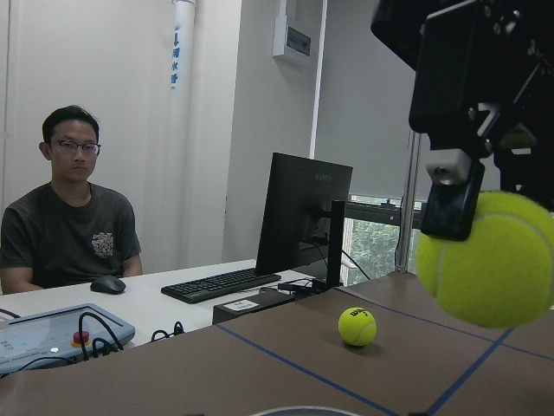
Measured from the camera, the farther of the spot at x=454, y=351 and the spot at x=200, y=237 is the spot at x=200, y=237.
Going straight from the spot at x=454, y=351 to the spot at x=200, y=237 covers 6.5 ft.
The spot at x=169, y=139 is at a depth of 8.5 ft.
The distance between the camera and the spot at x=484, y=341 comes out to 2.6 ft.
